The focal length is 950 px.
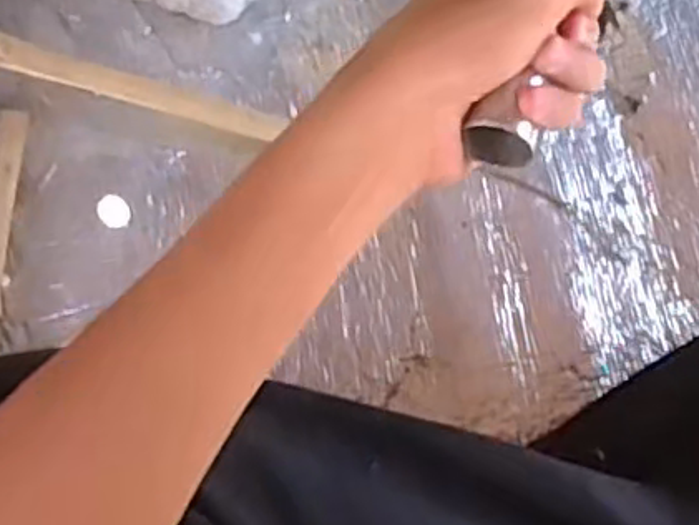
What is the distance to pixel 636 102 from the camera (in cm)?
66.5

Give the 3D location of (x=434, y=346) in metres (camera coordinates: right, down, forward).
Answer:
(0.053, 0.050, 0.611)

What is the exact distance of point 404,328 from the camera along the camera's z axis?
613 mm

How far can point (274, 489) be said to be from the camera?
1.339 ft

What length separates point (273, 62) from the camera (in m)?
0.658

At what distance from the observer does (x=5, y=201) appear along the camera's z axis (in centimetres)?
60.6

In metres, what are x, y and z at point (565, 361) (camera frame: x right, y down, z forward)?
(0.134, 0.059, 0.607)

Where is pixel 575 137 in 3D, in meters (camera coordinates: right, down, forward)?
(0.158, -0.089, 0.658)

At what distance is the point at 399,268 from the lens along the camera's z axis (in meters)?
0.623

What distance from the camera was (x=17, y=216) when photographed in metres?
0.609

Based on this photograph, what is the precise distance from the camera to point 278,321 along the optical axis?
35.1cm

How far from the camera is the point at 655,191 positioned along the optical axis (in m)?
0.651
